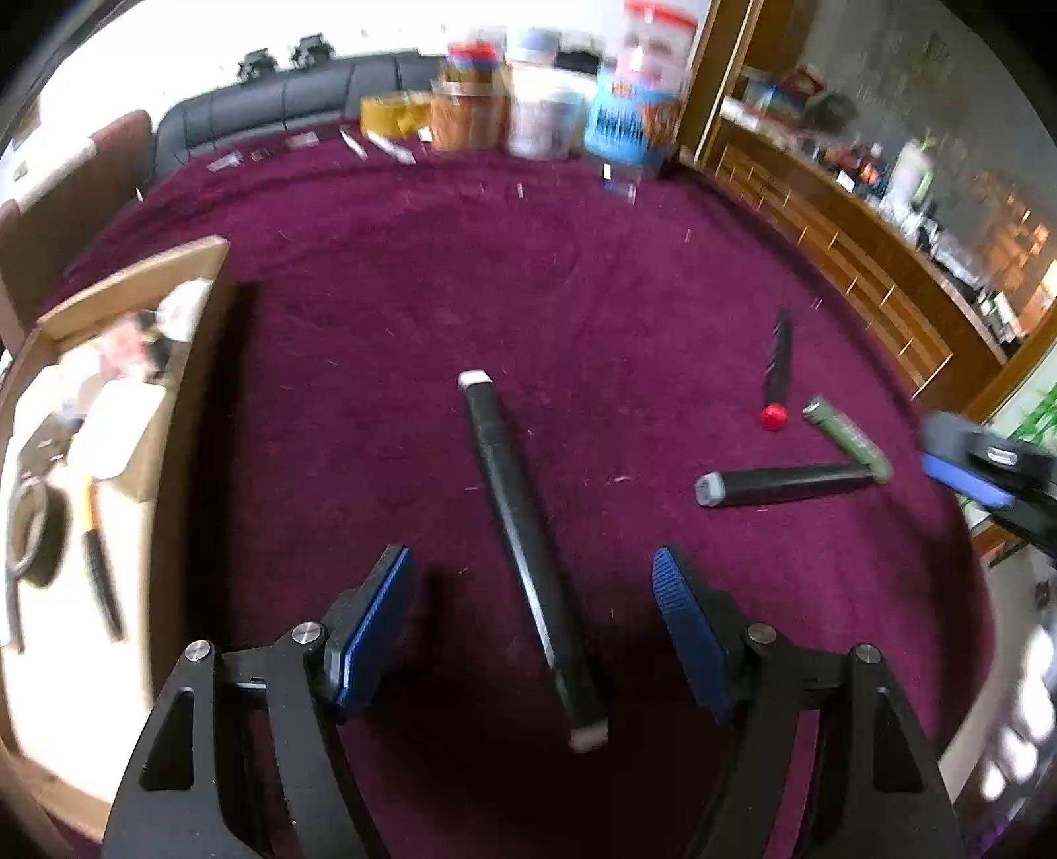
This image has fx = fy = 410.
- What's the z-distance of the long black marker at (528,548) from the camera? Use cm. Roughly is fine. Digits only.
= 13
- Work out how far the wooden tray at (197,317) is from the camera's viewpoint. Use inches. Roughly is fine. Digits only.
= 5
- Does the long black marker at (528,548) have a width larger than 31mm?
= No.
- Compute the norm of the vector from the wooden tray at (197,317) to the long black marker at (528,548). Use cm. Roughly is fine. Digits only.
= 19
